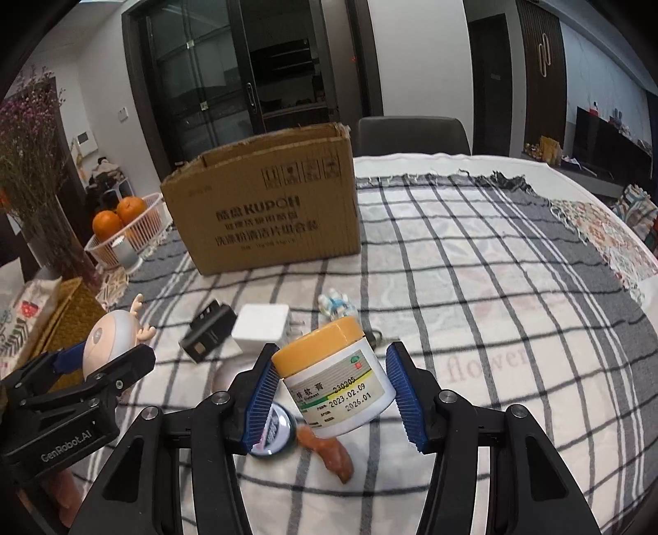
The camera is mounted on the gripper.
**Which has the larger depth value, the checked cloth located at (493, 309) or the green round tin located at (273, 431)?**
The checked cloth.

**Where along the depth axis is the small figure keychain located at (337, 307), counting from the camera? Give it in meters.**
Roughly 0.235 meters.

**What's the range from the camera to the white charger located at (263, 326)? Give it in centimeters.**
Roughly 23.1 centimeters.

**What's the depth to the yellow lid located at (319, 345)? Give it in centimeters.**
Roughly 8.9 centimeters.

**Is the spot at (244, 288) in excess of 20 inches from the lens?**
No.

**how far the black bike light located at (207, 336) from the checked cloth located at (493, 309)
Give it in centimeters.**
Roughly 30.0 centimeters.

